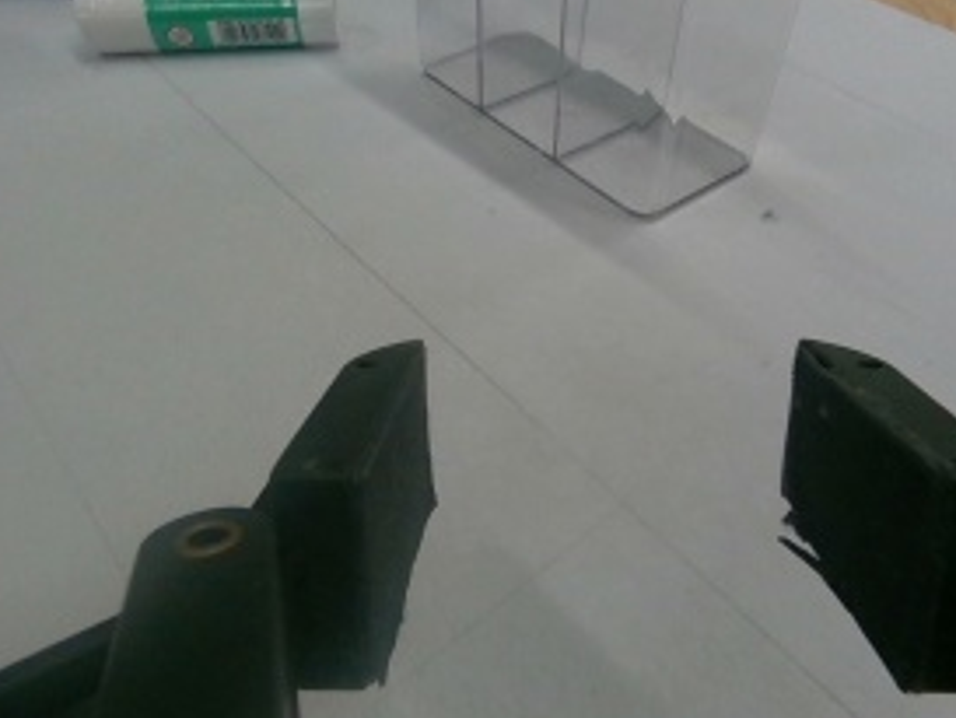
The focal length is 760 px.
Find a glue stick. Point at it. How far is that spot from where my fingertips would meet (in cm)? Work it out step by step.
Where the fingertips would meet: pixel (601, 400), depth ≈ 11.2 cm
Glue stick: pixel (141, 15), depth ≈ 28.8 cm
Ahead = object depth - fingertip depth = 28.8 - 11.2 = 17.6 cm
Right of the fingertips ≈ -16.1 cm
Down from the fingertips ≈ -13.6 cm
Total distance = √(ahead² + right² + down²) = √(17.6² + (-16.1)² + (-13.6)²) = 27.5 cm
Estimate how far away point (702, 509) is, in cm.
17.4
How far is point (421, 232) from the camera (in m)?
0.236
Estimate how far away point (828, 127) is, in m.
0.287
